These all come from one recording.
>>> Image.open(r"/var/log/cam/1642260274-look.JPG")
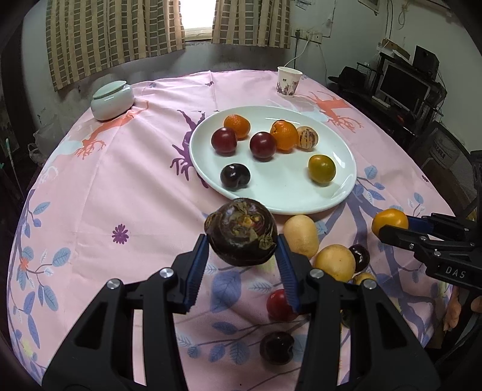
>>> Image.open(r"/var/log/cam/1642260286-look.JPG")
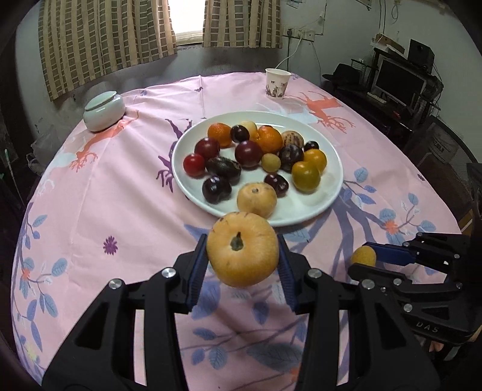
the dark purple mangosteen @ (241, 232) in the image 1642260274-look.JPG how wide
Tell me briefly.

Probably around 4.2 cm.

